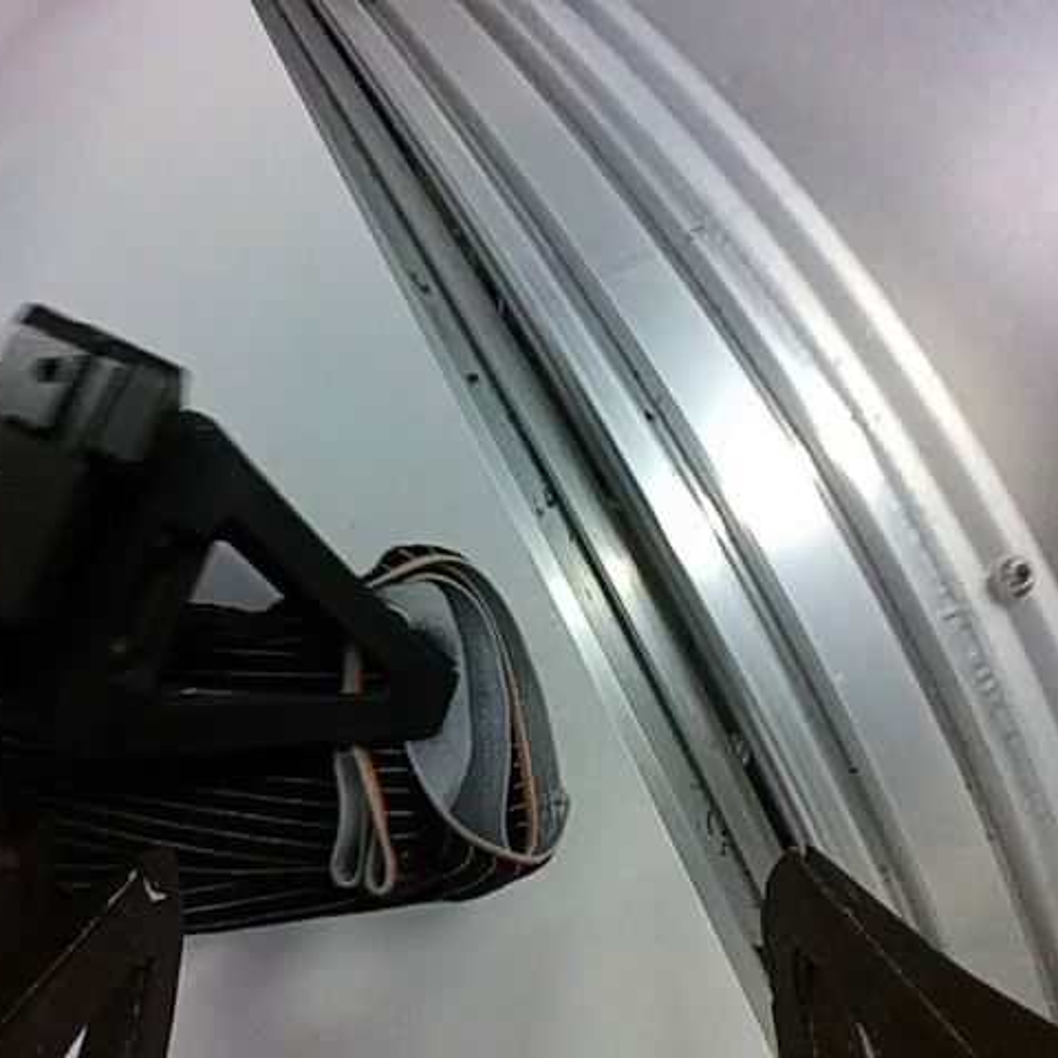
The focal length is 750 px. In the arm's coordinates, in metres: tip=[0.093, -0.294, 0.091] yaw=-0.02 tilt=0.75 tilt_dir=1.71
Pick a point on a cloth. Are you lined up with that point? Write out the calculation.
Cloth: at (278, 836)
Going straight down, the gripper lands at: (514, 844)
Gap right in the image ≈ -0.053 m
Gap up in the image ≈ -0.001 m
Image right, in the arm's axes = (cos(yaw), sin(yaw)) = (cos(-0.02), sin(-0.02)) = (1.000, -0.020)
Image up, in the arm's axes = (-sin(yaw), cos(yaw)) = (0.020, 1.000)
Move = gap right × image right + gap up × image up = -0.053 × (1.000, -0.020) + (-0.001) × (0.020, 1.000) = (-0.053, 0.000) m
New position = tip + move = (0.093, -0.294) + (-0.053, 0.000) = (0.040, -0.294) m
Length of the move = √((-0.053)² + 0.000²) = 0.053 m
Lined up (within 0.02 m)? 0.053 ≥ 0.02, so no
